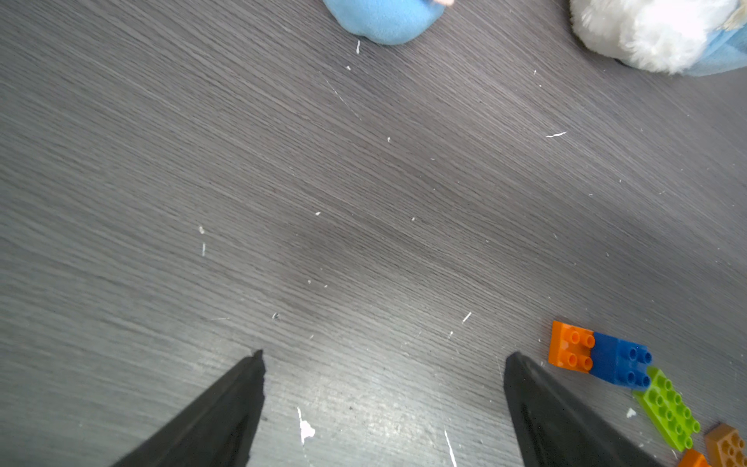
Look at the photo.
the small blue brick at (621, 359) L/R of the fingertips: Right.
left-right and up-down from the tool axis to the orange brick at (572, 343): Right 0.15 metres, down 0.08 metres.
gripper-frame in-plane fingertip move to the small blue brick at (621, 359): Right 0.18 metres, down 0.08 metres.
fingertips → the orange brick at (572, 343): 0.19 metres.
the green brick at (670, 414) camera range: 0.23 metres.
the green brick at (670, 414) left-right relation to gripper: Right.
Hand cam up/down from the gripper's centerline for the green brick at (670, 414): Down.
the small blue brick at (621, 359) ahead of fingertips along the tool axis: 0.07 metres.
